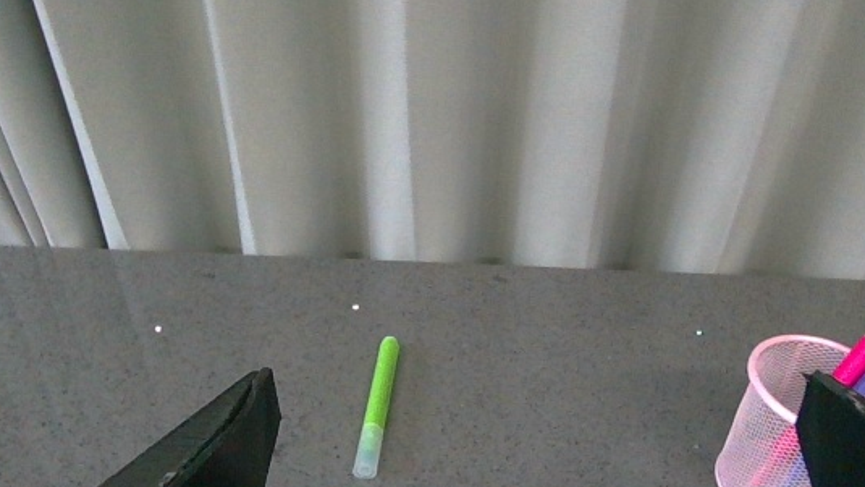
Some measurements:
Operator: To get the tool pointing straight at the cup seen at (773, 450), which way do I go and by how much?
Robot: Right 169 millimeters, down 216 millimeters.
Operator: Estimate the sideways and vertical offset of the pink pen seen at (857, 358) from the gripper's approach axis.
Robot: Right 201 millimeters, down 151 millimeters.
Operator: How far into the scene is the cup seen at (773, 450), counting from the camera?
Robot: Around 379 millimeters.
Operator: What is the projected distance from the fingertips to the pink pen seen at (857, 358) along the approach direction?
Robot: Around 198 millimeters.
